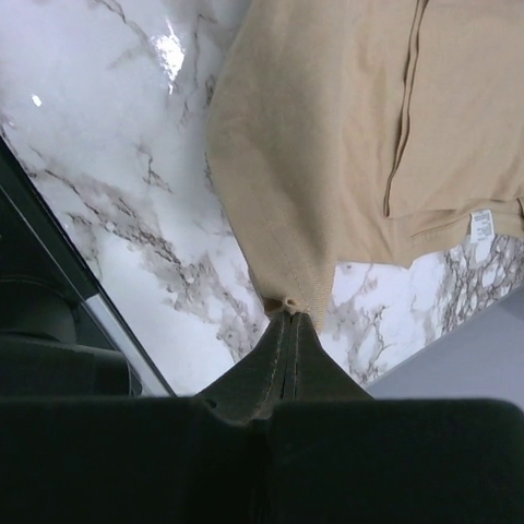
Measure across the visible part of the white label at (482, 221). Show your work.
True span ≈ 3.1 cm
Edge pixels: (482, 210), (482, 241)
Span in pixels = 241 − 210 = 31 px
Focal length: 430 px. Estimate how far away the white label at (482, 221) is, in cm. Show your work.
Depth = focal length × true span ÷ span in pixels = 430 × 3.1 ÷ 31 = 43.0 cm
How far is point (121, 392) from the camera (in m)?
0.175
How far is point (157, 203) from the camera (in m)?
0.271
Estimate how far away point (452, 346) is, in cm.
53.6
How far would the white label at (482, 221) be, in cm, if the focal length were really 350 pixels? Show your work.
Depth = focal length × true span ÷ span in pixels = 350 × 3.1 ÷ 31 = 35.0 cm
